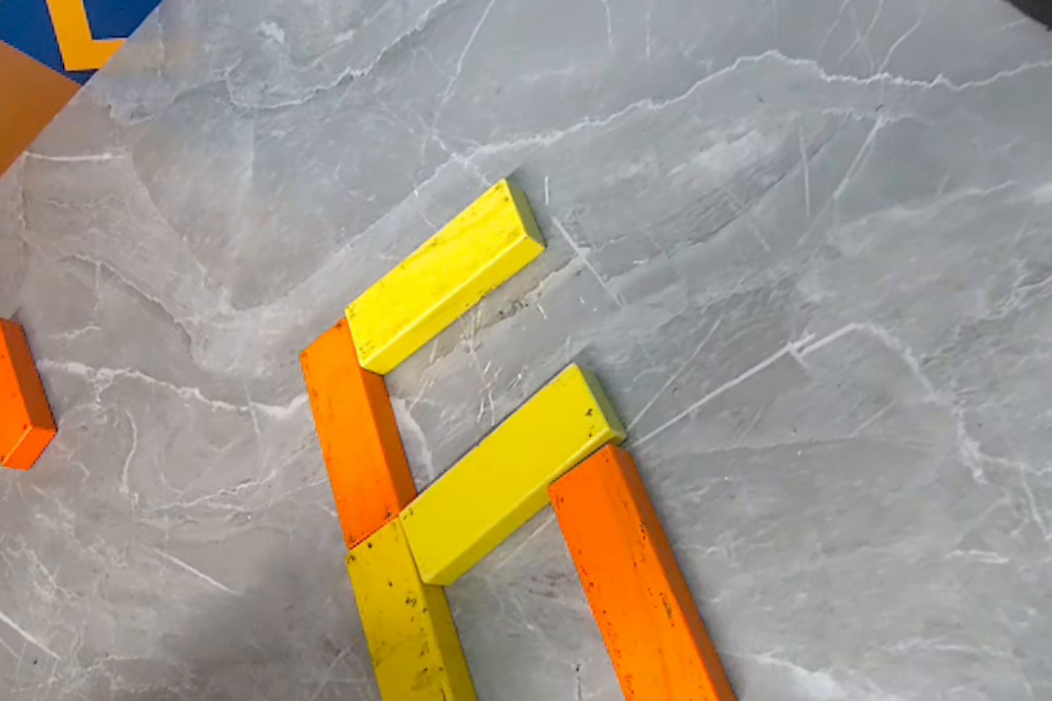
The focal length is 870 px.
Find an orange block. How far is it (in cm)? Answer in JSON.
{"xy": [667, 665], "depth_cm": 26.6}
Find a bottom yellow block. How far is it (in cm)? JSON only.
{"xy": [410, 628], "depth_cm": 31.4}
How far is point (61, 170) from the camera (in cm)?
53.3
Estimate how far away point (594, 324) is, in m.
0.324
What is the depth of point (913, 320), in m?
0.269
